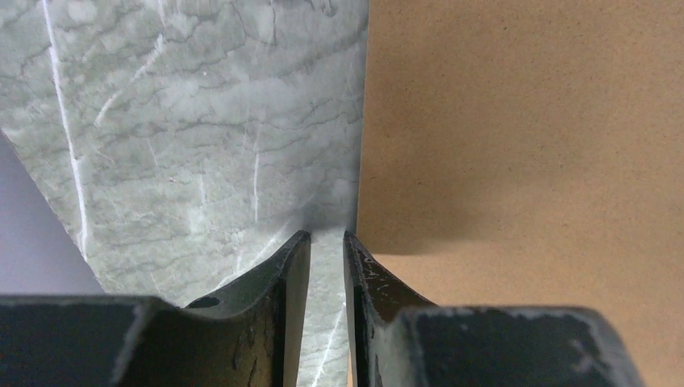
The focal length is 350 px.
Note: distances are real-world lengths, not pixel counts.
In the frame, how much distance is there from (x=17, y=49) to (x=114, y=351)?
0.146m

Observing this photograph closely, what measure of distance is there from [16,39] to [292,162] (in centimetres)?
10.3

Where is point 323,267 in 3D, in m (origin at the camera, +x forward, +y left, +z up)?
(0.160, 0.008, -0.033)

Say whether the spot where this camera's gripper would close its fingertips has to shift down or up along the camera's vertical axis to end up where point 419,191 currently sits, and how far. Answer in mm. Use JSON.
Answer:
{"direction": "up", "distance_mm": 19}

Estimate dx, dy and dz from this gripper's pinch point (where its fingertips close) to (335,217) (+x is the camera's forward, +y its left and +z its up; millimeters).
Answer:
(-2, -4, 8)

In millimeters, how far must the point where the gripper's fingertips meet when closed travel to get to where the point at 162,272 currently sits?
86

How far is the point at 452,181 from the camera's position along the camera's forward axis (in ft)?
0.424

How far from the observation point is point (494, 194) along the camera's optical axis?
129mm

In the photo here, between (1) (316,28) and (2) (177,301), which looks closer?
(1) (316,28)

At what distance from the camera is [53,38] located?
11.9cm

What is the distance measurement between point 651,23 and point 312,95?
0.341ft

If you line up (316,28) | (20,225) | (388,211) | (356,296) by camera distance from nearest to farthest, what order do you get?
(356,296), (316,28), (388,211), (20,225)

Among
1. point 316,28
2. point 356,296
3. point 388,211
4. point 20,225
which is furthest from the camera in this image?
point 20,225

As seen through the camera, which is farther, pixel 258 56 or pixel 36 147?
pixel 36 147

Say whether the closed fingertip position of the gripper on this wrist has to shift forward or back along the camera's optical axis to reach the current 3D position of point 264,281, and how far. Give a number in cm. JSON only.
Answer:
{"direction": "back", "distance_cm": 6.0}

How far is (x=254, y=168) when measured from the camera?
0.452 ft

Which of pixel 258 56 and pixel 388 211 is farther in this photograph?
pixel 388 211

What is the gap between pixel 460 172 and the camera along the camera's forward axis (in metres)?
0.127

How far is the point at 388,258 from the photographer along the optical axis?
0.150 metres

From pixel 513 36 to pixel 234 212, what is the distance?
12.0cm

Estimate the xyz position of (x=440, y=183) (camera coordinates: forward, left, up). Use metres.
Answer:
(0.130, -0.037, 0.005)

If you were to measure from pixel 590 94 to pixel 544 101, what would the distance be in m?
0.014

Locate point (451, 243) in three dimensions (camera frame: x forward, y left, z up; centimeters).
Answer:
(14.2, -4.5, -2.0)

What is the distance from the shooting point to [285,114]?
4.98 inches

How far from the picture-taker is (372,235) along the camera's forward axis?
14.7 cm

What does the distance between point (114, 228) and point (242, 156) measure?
0.248ft

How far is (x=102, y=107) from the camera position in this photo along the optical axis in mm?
130
